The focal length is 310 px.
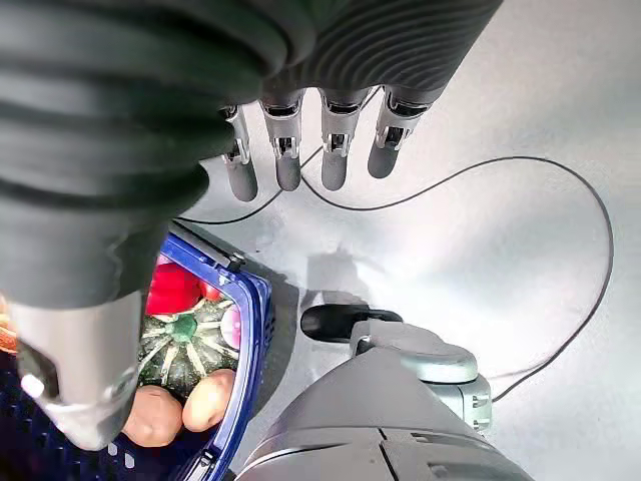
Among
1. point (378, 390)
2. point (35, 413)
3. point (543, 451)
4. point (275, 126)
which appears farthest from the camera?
point (543, 451)

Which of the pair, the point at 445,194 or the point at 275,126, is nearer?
the point at 275,126

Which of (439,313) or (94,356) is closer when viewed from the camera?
(94,356)

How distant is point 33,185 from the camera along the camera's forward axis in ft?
0.136

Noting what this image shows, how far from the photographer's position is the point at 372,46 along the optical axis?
0.072 meters

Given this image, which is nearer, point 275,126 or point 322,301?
point 275,126

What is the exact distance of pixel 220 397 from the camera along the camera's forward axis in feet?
1.311

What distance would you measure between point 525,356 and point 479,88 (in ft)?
1.668

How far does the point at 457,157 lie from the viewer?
606mm

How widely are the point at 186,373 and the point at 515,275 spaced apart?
1.859 feet

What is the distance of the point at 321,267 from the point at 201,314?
0.253 meters

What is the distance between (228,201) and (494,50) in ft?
2.015

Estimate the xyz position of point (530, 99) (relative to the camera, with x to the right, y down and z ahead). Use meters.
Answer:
(0.432, -0.295, 0.602)

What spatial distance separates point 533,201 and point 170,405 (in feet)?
2.228

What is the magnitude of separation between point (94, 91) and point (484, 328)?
2.100 ft

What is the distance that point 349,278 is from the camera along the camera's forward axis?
606mm

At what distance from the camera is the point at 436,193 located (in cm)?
60.2

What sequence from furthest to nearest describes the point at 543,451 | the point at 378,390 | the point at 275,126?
1. the point at 543,451
2. the point at 378,390
3. the point at 275,126

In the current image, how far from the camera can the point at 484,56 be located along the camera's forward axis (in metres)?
0.630

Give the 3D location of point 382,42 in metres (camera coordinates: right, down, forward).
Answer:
(0.017, -0.047, 0.071)

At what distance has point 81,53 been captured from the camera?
36mm

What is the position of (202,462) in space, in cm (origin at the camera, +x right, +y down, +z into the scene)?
(-9.4, 19.3, 29.2)

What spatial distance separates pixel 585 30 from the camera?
609mm
